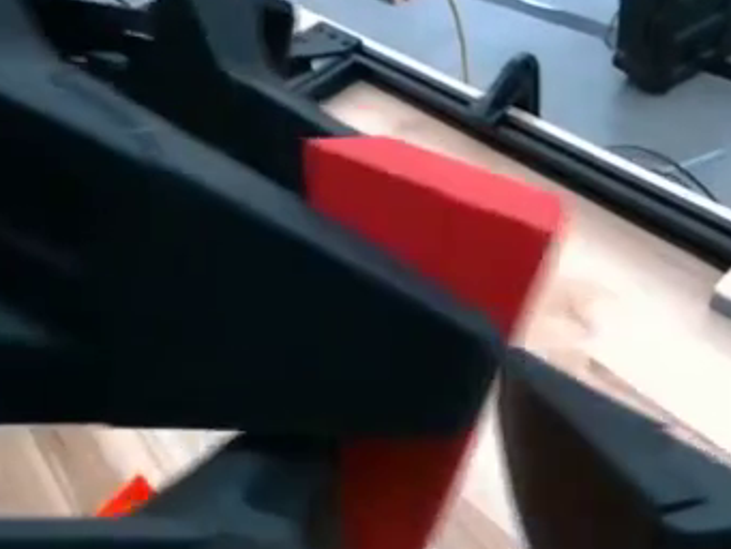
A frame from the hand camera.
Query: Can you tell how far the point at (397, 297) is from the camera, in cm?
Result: 6.9 centimetres
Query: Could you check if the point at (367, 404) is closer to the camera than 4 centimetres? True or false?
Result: false
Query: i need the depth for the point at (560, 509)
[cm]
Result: 8.9 centimetres
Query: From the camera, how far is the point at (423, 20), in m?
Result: 2.284 metres
